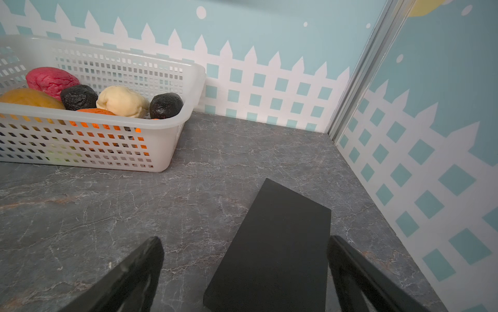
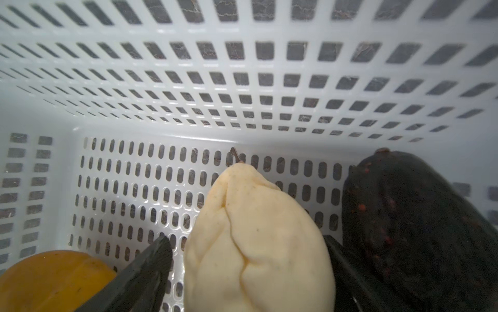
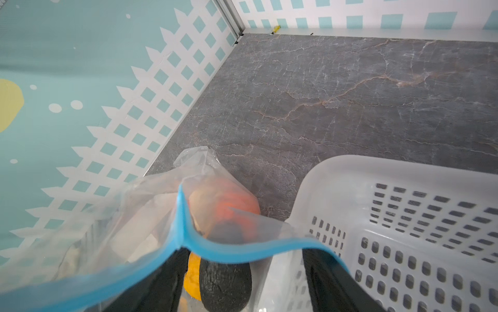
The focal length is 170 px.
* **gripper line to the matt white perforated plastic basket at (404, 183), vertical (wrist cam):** Up 14 mm.
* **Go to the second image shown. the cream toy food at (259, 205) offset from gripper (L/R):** Right 7 mm.
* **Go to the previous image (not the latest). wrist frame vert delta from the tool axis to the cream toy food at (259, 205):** Up 32 mm.
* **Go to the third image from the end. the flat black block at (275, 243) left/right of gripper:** Right.
